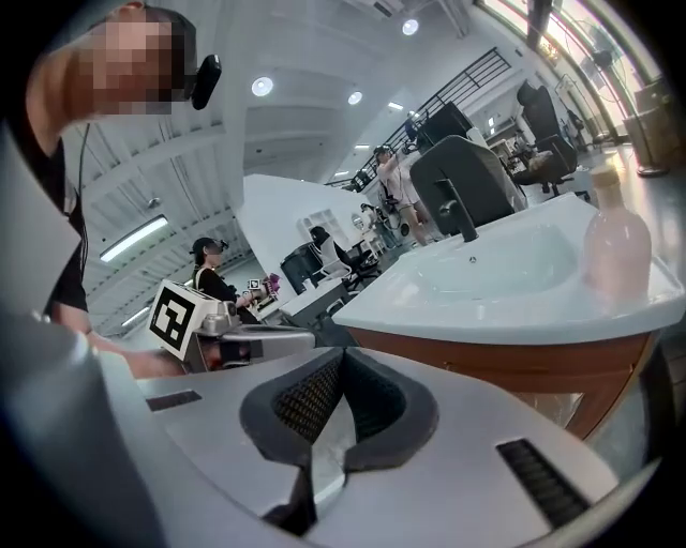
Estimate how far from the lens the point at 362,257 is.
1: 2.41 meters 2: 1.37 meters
1
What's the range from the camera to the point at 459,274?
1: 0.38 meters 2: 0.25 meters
1
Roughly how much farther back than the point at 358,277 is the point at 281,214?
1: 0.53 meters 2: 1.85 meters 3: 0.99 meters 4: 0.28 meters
3
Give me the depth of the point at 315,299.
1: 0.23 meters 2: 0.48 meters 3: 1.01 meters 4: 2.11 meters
3
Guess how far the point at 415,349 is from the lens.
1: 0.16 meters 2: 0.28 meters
2
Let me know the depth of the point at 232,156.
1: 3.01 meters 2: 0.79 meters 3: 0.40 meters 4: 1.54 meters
4
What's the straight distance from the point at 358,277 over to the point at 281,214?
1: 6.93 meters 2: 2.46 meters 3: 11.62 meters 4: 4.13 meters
2
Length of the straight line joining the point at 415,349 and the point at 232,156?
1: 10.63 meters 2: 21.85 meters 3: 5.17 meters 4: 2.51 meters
4
